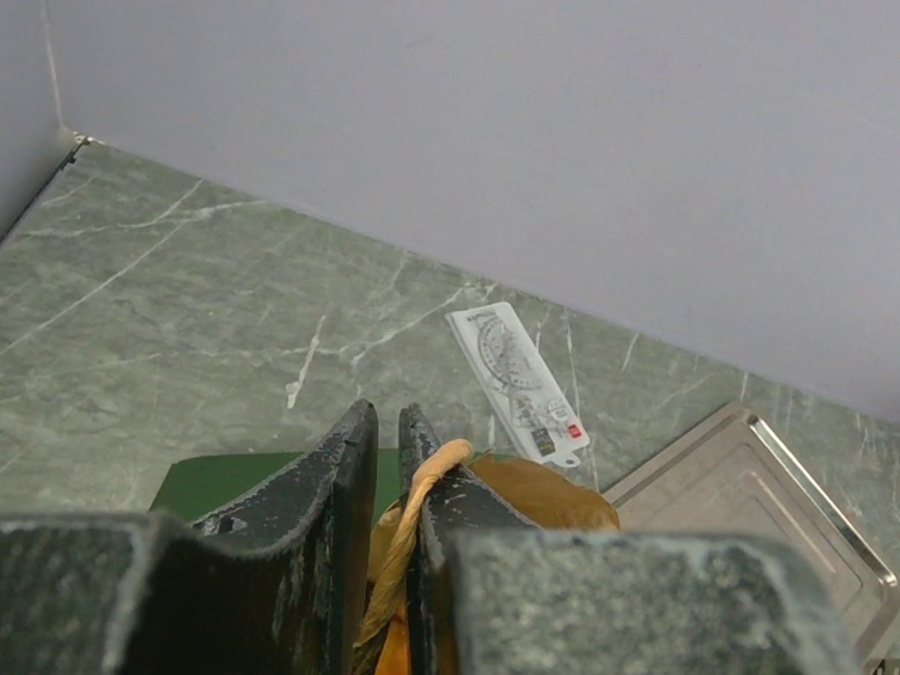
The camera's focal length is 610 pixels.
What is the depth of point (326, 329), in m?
0.579
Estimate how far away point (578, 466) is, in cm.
58.3
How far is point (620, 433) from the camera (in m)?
0.619
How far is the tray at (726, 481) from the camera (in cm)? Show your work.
True span ≈ 28.8 cm
Edge pixels: (658, 452), (898, 587)
Apparent span = √((898 - 658)² + (587 - 452)²) = 275 px
Distance from the camera = focal length · true span / apparent span = 610 · 28.8 / 275 = 63.9 cm
